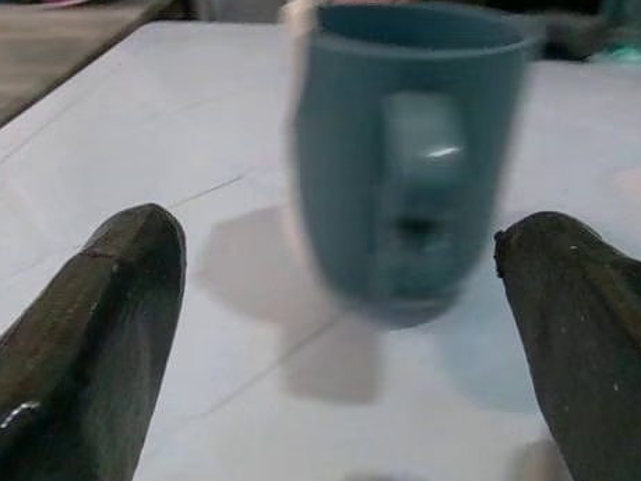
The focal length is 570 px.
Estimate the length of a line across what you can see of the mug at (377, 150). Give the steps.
Real size ≈ 6.5 cm
Edge pixels: (292, 130), (500, 180)
Size in pixels = √((500 - 292)² + (180 - 130)²) = 214 px
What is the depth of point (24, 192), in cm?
28.4
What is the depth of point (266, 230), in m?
0.248
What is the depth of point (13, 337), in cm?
6.2
